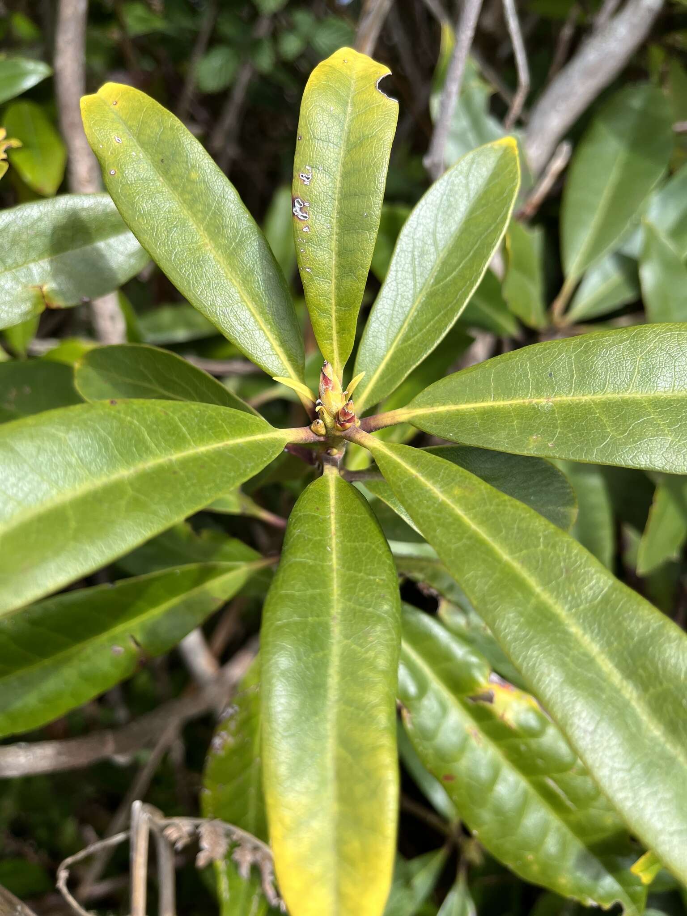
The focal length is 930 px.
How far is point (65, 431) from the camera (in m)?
0.199
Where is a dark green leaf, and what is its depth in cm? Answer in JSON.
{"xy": [147, 376], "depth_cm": 27.4}
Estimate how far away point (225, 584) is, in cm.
30.7
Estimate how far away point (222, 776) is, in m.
0.310
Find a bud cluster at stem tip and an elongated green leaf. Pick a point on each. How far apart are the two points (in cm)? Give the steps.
Bud cluster at stem tip: at (334, 403), depth ≈ 23.7 cm
Elongated green leaf: at (341, 191), depth ≈ 24.3 cm
Difference in the image plane ≈ 5.6 cm
Depth difference = 24.3 − 23.7 = 0.6 cm
Straight-line distance = √(difference in the image plane² + depth difference²) = √(5.6² + 0.6²) = 5.6 cm
